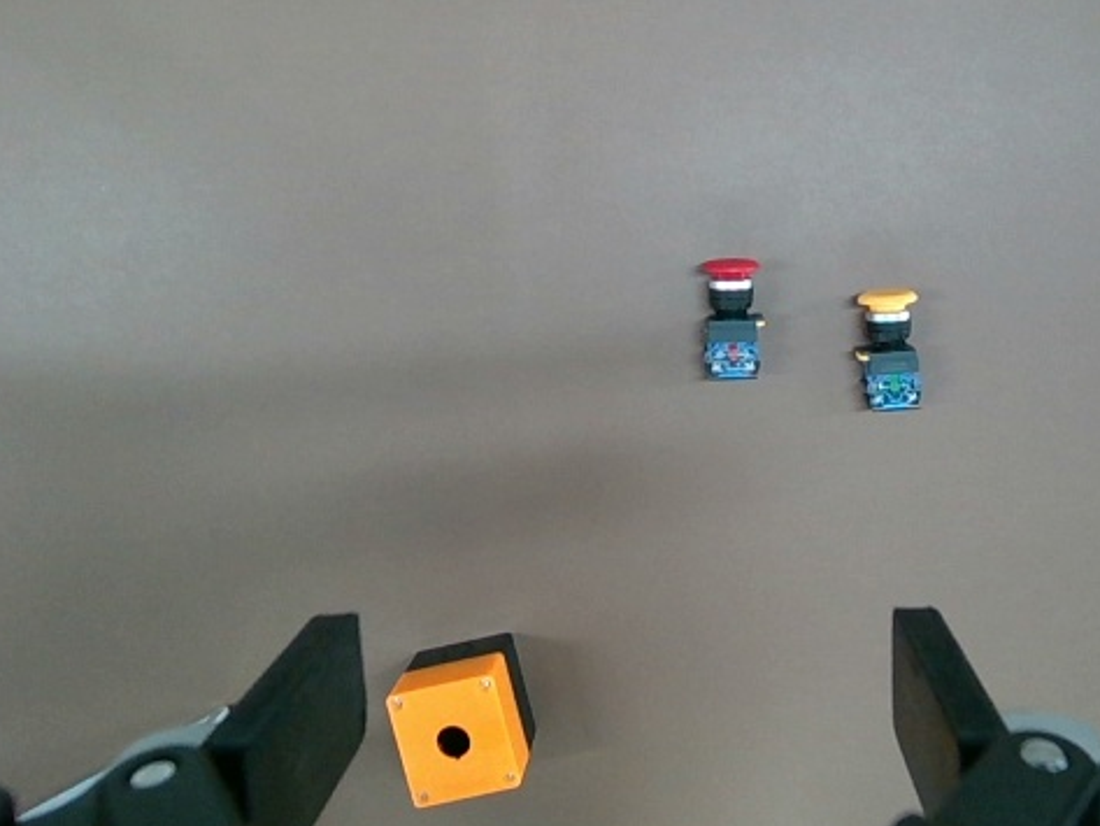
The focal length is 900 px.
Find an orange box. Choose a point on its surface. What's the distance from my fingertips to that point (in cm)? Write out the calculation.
Where the fingertips would meet: at (627, 627), depth ≈ 16.4 cm
Orange box: at (459, 720), depth ≈ 57.3 cm
Forward = object depth − fingertip depth = 57.3 − 16.4 = 40.9 cm
Right of the fingertips ≈ -13.5 cm
Down from the fingertips ≈ 21.0 cm
Total distance = √(forward² + right² + down²) = √(40.9² + (-13.5)² + 21.0²) = 47.9 cm
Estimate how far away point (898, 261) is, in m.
0.609
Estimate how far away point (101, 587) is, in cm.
63.3
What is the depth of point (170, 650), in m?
0.636
